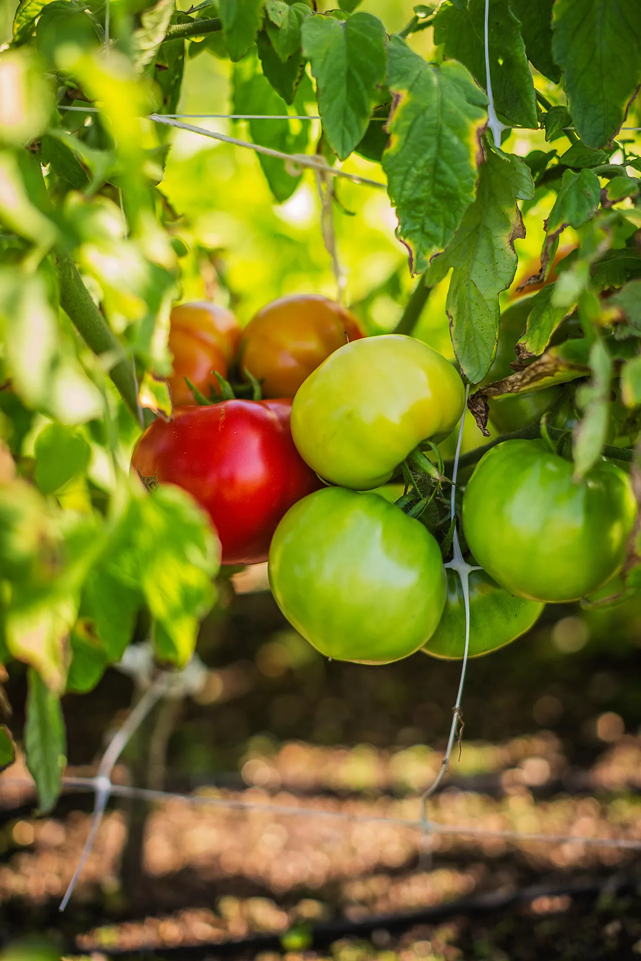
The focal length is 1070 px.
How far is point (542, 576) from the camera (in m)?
0.44
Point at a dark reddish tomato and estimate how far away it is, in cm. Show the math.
Pixel: (230, 469)
Edges: (158, 419), (287, 509)
Apparent size = sqrt((287 - 158)^2 + (509 - 419)^2) = 157 px
True size ≈ 7.4 cm
Distance = focal length * true size / apparent size = 1070 * 7.4 / 157 = 50.4 cm
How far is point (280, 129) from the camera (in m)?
0.62
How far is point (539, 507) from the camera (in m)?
0.44
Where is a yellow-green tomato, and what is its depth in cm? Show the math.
Pixel: (357, 576)
Edges: (286, 514), (427, 639)
Apparent size = sqrt((427 - 286)^2 + (639 - 514)^2) = 188 px
True size ≈ 8.0 cm
Distance = focal length * true size / apparent size = 1070 * 8.0 / 188 = 45.5 cm
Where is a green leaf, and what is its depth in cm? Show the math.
Pixel: (431, 150)
Edges: (422, 271), (431, 63)
Apparent size = sqrt((431 - 422)^2 + (271 - 63)^2) = 208 px
True size ≈ 8.5 cm
Distance = focal length * true size / apparent size = 1070 * 8.5 / 208 = 43.7 cm
